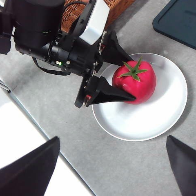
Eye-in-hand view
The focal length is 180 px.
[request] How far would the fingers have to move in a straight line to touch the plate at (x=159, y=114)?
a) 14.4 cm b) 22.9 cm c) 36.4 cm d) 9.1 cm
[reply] b
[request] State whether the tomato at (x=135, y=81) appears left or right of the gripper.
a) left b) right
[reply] b
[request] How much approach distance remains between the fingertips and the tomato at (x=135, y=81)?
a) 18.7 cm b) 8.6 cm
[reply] a
